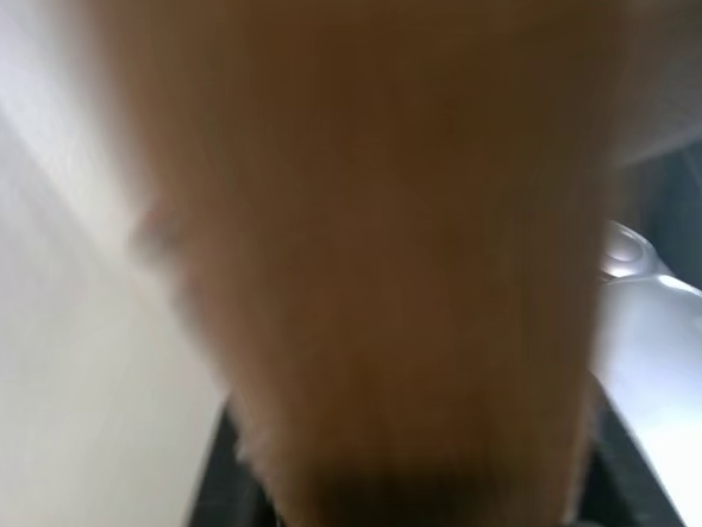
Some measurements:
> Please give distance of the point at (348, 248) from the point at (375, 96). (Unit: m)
0.019 m
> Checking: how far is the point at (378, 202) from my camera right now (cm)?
5.8 cm
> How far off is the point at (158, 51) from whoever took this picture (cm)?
6.3 cm
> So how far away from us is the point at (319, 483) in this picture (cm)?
7.1 cm
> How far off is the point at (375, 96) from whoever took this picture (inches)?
2.2 in
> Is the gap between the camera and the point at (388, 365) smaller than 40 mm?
no
